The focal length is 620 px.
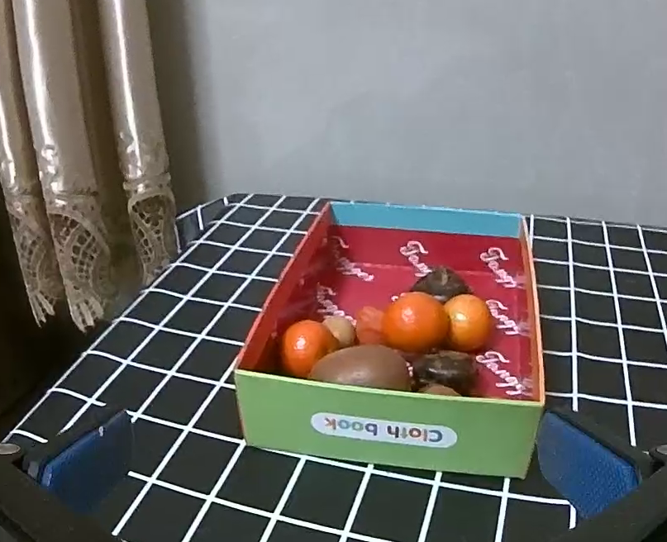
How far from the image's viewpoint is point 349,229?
1.769ft

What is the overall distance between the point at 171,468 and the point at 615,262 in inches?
17.01

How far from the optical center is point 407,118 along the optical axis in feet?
2.211

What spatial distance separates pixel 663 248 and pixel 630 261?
5.7 centimetres

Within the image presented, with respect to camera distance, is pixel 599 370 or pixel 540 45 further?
pixel 540 45

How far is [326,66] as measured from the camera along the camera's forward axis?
2.210 ft

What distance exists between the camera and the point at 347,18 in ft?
2.103

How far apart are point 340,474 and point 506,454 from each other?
0.309ft

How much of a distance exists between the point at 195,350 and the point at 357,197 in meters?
0.348

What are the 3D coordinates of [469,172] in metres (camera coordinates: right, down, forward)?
(0.153, -0.111, 0.680)

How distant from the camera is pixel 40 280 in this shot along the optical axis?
0.697 m

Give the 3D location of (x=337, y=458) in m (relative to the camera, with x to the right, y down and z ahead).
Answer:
(0.002, 0.110, 0.350)

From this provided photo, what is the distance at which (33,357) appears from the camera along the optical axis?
81.5 centimetres

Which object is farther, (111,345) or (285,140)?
(285,140)

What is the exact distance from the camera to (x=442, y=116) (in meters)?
0.661

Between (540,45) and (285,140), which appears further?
(285,140)

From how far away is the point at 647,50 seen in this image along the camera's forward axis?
21.92 inches

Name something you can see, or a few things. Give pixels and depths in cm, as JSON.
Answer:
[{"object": "brown kiwi", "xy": [362, 368], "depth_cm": 35.7}, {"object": "colourful cardboard box", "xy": [387, 432], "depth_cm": 32.7}]
